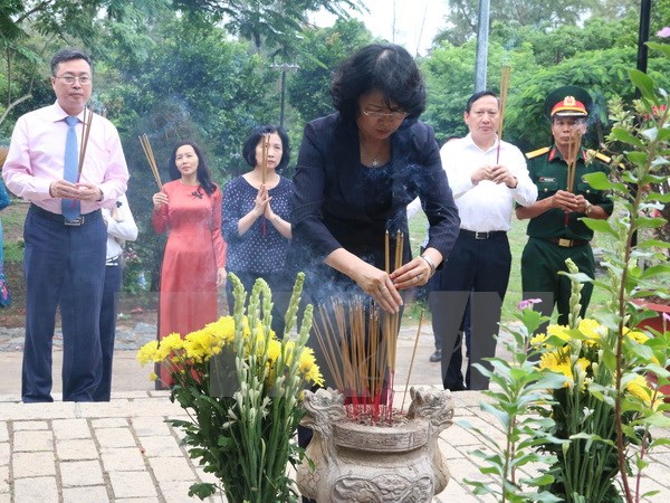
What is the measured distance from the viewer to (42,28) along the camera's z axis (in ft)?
22.4

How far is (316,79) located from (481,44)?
1.12m

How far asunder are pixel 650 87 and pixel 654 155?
0.12m

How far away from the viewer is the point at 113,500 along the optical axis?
3271mm

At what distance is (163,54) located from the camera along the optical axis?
6867 millimetres

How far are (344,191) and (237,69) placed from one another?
13.7 ft

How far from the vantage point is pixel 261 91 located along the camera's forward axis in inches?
265

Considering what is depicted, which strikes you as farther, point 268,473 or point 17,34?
point 17,34

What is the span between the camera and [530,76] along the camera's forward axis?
8.09m

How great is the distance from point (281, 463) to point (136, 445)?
1.58 meters

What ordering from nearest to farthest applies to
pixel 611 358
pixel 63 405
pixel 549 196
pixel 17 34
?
pixel 611 358 → pixel 63 405 → pixel 549 196 → pixel 17 34

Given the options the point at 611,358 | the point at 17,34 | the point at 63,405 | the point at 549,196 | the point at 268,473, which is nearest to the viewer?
the point at 611,358

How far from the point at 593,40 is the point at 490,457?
9096 millimetres

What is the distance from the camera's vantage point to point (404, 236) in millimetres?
3008

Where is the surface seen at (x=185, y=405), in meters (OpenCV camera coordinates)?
(-0.40, 0.41, 2.54)

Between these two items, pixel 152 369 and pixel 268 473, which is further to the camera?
pixel 152 369

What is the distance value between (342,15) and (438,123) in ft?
3.85

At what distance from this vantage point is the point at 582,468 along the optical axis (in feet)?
8.54

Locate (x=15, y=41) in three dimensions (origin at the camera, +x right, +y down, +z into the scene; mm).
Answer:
(-2221, -1454, 6641)

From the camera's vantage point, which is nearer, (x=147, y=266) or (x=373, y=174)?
(x=373, y=174)

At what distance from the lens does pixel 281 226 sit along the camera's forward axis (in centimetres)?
507

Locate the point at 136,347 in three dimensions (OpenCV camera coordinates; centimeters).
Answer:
(-150, 72, 721)

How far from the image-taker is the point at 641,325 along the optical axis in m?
4.45
